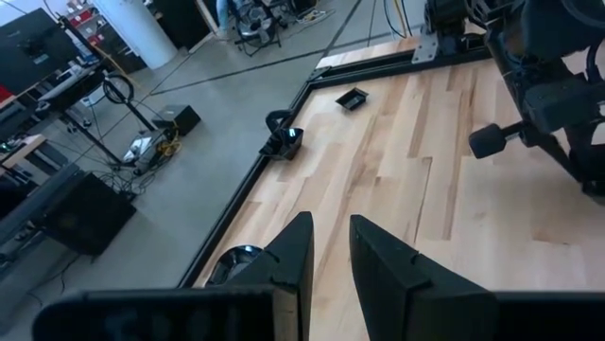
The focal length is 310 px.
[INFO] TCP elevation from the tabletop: 30 cm
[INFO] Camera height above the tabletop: 39 cm
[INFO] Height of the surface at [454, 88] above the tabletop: 0 cm
